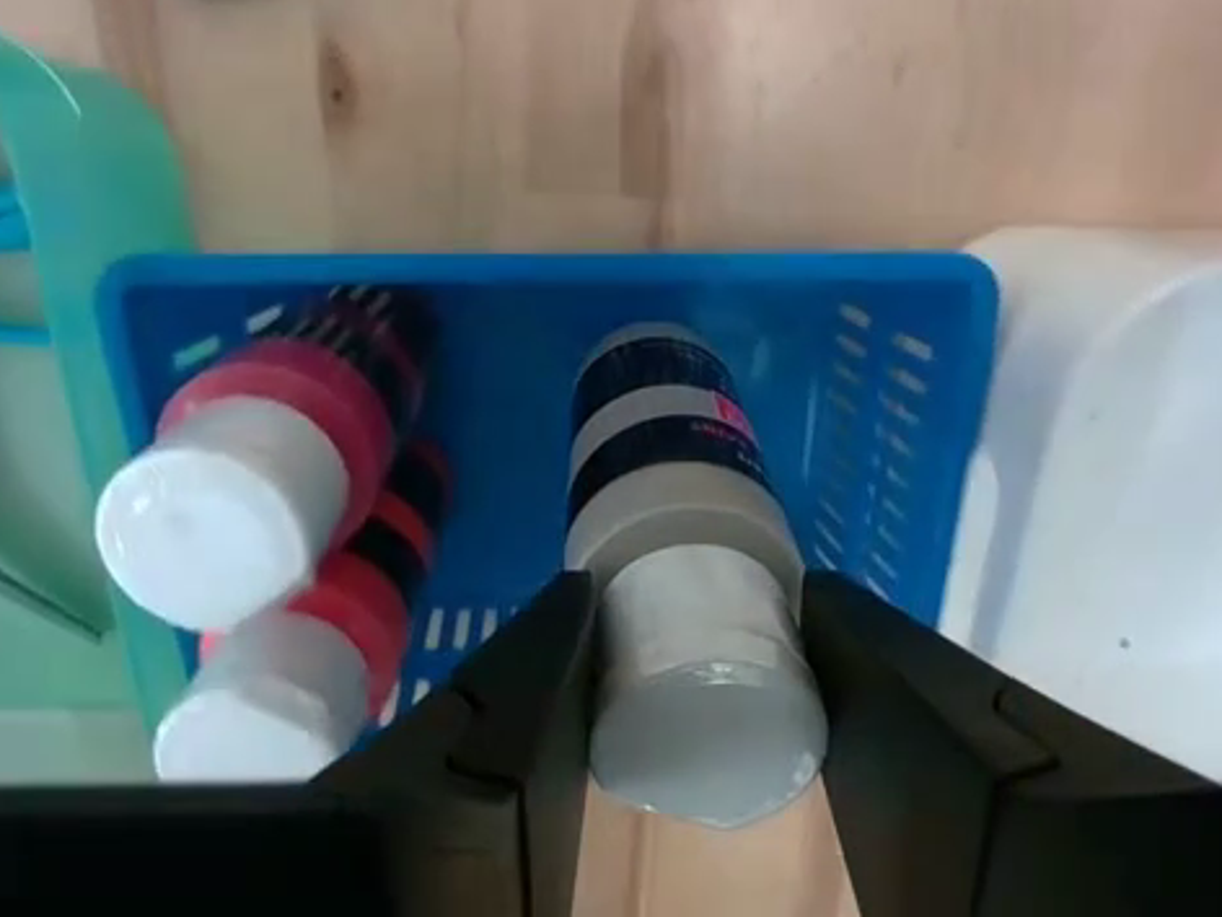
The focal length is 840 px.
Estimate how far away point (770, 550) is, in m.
0.107
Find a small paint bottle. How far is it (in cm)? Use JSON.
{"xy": [275, 708], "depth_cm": 11.6}
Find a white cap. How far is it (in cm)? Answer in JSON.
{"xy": [218, 511], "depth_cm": 10.2}
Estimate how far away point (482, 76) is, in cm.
17.6
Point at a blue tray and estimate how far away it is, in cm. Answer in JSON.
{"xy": [853, 332], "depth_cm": 18.9}
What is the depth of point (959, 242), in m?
0.196
